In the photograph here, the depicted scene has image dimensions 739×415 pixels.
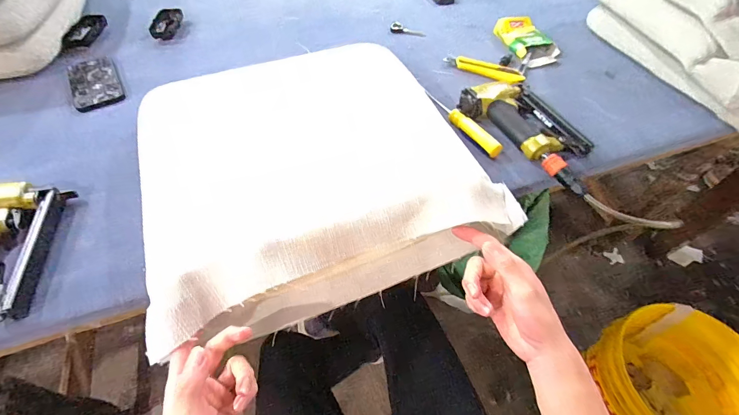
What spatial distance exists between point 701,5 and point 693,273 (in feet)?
3.840

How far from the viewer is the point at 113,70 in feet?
2.238

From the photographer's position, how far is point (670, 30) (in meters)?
0.612

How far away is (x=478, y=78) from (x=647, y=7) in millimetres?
327

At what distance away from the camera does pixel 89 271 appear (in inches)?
17.06

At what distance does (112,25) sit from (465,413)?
1073 millimetres

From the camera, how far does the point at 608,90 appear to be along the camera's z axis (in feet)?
2.275

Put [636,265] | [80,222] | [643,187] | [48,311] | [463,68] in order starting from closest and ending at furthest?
[48,311] → [80,222] → [463,68] → [643,187] → [636,265]

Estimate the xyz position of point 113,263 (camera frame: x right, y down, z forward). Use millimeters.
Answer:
(-328, 72, 443)

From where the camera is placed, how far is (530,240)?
27.95 inches

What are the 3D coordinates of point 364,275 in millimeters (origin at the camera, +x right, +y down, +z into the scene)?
(-7, 89, 448)

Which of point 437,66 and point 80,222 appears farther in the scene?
point 437,66

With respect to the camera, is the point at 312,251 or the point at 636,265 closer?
the point at 312,251

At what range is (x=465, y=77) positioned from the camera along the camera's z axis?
68.9 cm

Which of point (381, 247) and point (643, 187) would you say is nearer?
point (381, 247)

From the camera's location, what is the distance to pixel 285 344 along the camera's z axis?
643mm

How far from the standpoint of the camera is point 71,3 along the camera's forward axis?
2.611 ft

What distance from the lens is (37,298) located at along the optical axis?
0.410 meters

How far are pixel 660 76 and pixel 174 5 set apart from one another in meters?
1.073

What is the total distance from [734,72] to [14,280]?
3.458 feet

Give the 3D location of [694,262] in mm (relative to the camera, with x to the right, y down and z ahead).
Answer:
(1241, 211, 1315)

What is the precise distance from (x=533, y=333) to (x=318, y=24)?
2.601 feet

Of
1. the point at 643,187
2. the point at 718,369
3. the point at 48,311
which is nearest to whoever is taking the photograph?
the point at 48,311
